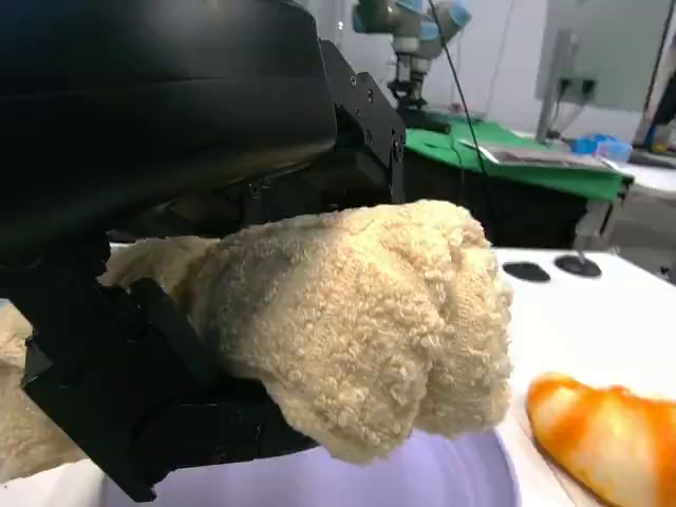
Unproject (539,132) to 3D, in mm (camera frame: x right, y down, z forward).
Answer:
(667, -420, 1411)

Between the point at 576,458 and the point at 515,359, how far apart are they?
115mm

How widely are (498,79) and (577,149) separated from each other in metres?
0.951

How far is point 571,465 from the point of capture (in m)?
0.236

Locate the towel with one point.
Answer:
(358,317)

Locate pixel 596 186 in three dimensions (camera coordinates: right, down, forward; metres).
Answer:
(0.509, -0.139, 0.830)

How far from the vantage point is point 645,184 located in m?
0.915

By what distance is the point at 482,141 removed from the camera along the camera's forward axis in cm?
98.8

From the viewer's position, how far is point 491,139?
1057 mm

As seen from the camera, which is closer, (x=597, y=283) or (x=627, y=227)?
(x=597, y=283)

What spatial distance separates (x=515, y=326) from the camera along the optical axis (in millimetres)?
396

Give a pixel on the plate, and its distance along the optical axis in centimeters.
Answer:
(423,482), 22.3 centimeters

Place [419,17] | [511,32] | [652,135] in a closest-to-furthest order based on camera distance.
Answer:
[419,17] < [511,32] < [652,135]

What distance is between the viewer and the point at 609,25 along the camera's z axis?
1162mm

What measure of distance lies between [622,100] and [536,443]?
4.133 ft

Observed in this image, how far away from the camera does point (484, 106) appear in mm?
2047

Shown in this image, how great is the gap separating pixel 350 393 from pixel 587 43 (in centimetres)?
154.3

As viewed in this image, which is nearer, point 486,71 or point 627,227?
point 486,71

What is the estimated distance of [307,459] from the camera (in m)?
0.231
